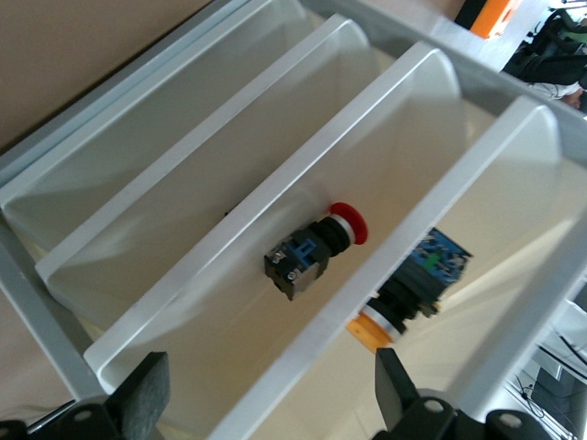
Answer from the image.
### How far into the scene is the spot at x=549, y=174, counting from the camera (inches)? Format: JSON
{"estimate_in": 9.1}

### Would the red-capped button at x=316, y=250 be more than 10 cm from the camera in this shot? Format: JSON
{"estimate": true}

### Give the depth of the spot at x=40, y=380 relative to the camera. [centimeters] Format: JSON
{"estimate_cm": 42.1}

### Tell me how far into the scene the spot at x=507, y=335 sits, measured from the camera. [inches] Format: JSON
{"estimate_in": 7.5}

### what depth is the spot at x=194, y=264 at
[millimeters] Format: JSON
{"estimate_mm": 173}

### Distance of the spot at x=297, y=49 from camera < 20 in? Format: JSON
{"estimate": true}

